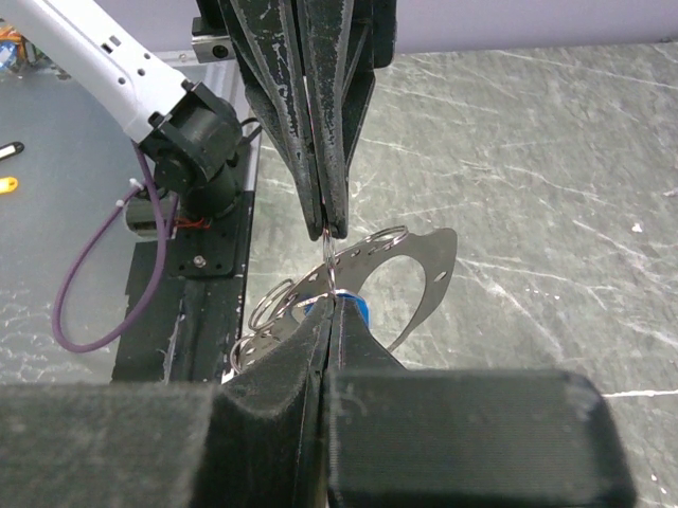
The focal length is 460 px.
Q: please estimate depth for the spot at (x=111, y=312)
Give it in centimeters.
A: 48.1 cm
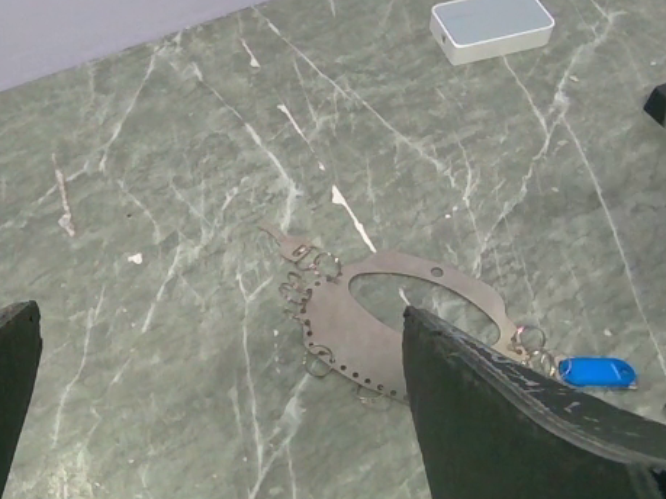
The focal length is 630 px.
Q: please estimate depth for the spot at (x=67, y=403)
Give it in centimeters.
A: 43.6 cm
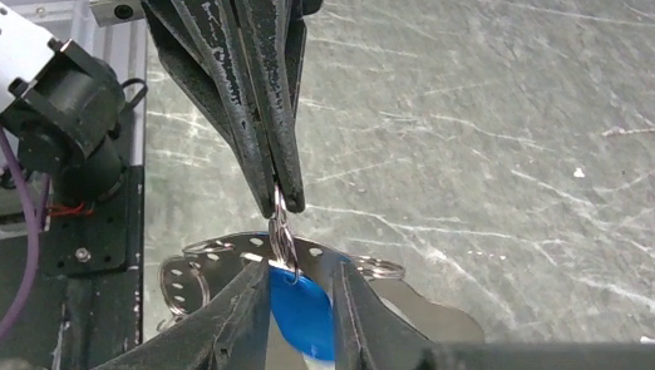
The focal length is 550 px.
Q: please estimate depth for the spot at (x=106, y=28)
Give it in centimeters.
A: 66.4 cm
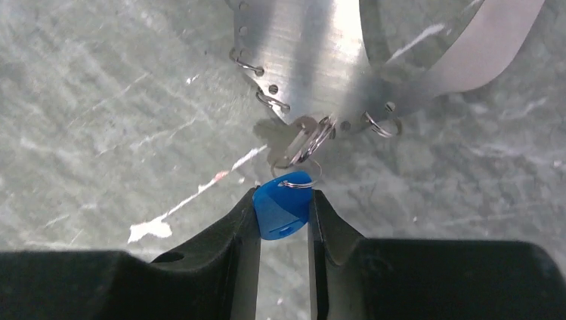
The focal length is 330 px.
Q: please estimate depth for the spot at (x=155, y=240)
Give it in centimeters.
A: 20.9 cm
